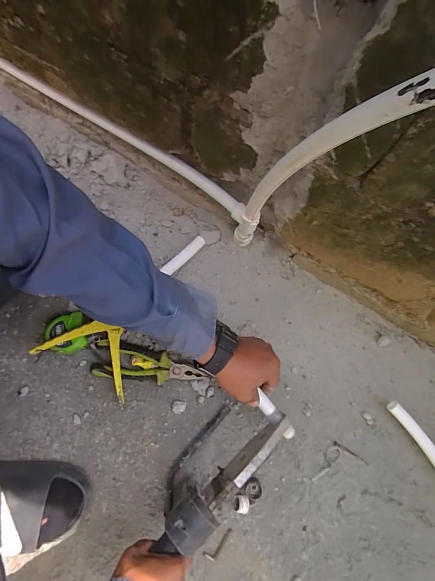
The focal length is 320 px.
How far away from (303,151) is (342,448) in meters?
0.491

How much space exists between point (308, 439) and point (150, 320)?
38.3 centimetres

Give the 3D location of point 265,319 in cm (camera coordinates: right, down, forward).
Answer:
(8.9, 5.4, 59.8)

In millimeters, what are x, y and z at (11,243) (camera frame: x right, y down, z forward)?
(-164, -37, 258)

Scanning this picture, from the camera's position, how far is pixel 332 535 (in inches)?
20.90

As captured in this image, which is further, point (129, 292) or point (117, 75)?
point (117, 75)

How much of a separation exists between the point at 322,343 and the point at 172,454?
32.7 centimetres

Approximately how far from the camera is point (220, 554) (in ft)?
1.698

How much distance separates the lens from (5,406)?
55.1 centimetres

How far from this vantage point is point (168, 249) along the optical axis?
2.027ft

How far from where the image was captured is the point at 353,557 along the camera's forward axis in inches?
20.89

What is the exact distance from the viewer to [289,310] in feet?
1.981

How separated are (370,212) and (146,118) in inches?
12.99

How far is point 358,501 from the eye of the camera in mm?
542

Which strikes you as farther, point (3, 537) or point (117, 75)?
point (3, 537)

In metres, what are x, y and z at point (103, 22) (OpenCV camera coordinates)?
(-0.121, -0.283, 0.343)

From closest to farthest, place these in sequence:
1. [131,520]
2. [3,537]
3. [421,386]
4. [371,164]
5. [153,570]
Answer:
1. [371,164]
2. [153,570]
3. [3,537]
4. [131,520]
5. [421,386]

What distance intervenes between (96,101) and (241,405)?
0.540m

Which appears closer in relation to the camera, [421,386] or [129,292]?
[129,292]

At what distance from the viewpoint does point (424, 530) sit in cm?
54.0

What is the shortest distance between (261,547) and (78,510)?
299 millimetres

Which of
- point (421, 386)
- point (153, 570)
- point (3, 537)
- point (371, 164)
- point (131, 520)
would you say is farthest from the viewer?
point (421, 386)

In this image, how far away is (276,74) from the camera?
0.304 meters
